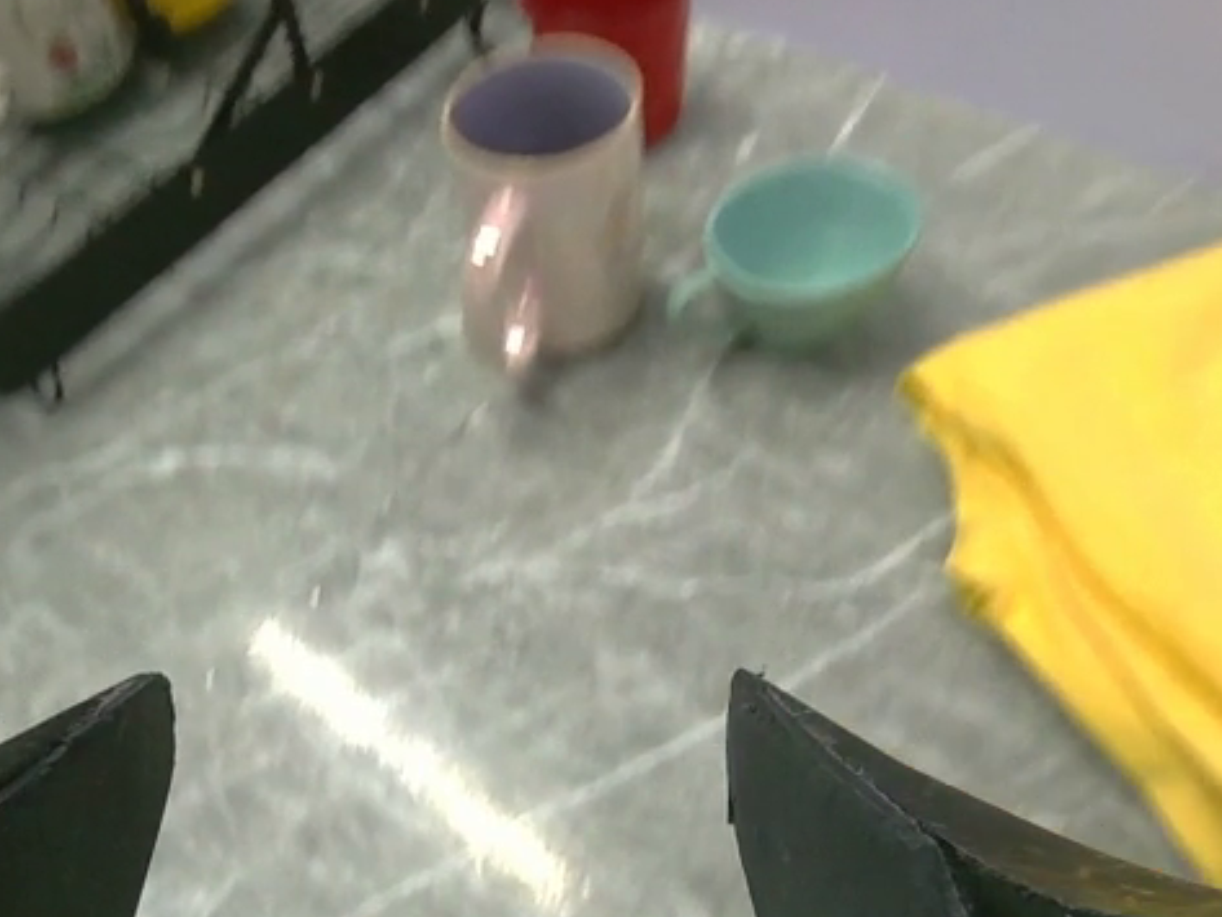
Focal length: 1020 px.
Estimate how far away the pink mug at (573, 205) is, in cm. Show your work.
Actual size ≈ 7.9 cm
Edges: (468, 205), (642, 205)
Size in the image = 642 - 468 = 174 px
Depth = focal length * actual size / size in the image = 1020 * 7.9 / 174 = 46.3 cm
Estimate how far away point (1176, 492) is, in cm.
39.4
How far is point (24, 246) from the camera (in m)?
0.612
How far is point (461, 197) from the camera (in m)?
0.454
